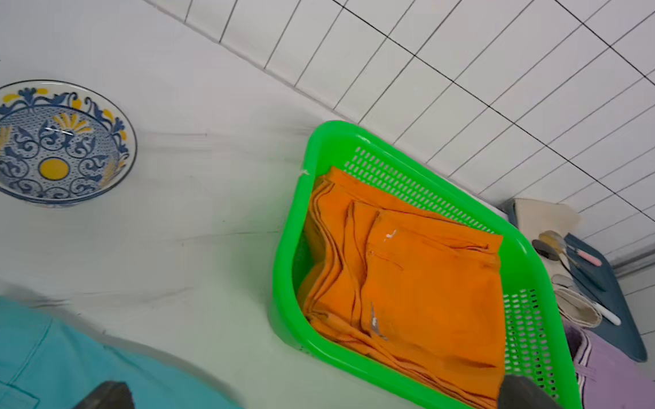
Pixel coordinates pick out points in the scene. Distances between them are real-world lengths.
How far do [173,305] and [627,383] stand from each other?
0.707 meters

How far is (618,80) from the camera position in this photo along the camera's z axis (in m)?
0.581

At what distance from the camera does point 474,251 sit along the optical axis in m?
0.550

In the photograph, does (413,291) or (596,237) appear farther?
(596,237)

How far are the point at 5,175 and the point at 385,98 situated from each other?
501 millimetres

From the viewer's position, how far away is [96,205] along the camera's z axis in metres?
0.353

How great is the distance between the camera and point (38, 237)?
12.31 inches

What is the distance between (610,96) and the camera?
60.1cm

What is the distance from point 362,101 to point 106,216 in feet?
1.360

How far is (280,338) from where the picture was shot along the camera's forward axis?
401 millimetres

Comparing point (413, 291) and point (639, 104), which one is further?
point (639, 104)

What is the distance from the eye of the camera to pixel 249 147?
0.500 meters

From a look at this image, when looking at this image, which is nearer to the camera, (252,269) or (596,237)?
(252,269)

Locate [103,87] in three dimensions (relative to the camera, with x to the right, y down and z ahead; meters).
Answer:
(-0.258, -0.126, 0.413)

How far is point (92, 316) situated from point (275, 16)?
1.385ft

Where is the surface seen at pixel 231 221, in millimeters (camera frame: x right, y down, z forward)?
(-110, 17, 432)

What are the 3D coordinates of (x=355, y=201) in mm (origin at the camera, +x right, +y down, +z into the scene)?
(34, -6, 506)

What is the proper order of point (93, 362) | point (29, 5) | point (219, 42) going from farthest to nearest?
point (219, 42), point (29, 5), point (93, 362)

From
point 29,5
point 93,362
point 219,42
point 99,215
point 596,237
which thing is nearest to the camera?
point 93,362

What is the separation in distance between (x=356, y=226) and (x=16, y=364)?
351mm

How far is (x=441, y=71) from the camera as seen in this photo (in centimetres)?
57.5

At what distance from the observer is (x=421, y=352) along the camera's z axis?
45.1 centimetres

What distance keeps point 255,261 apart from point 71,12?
14.38 inches
